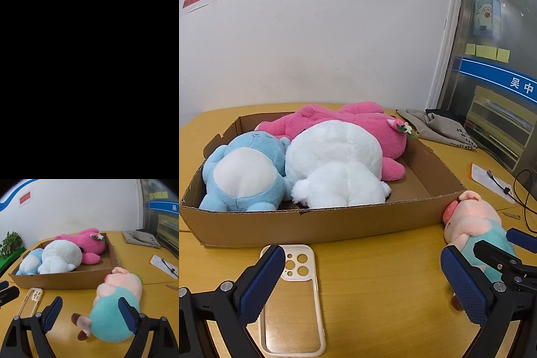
Identify the one closer to the camera: the phone case at (x=293, y=298) or the blue plush at (x=244, y=173).
The phone case

Quick one: depth of point (x=264, y=188), in cm? No need to be exact.
Roughly 22 centimetres

How far apart, point to point, are the blue plush at (x=244, y=173) and the phone case at (x=293, y=298), in cm? No need to be exact.
Roughly 16 centimetres

